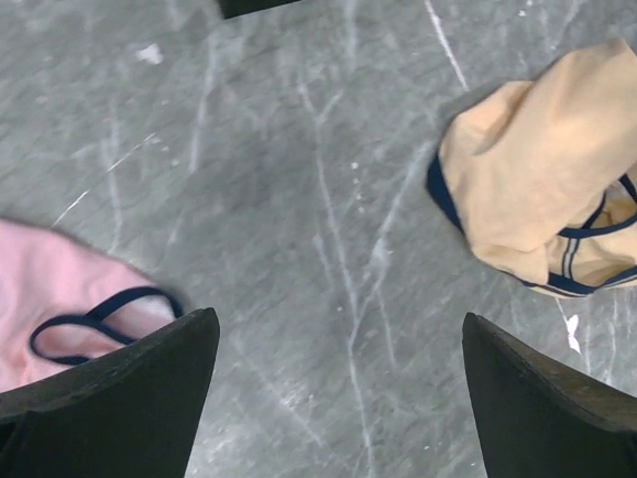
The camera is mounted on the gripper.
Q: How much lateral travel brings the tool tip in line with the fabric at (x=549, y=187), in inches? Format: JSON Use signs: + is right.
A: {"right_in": 5.1}
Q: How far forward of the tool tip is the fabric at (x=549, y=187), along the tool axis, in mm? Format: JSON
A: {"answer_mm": 159}
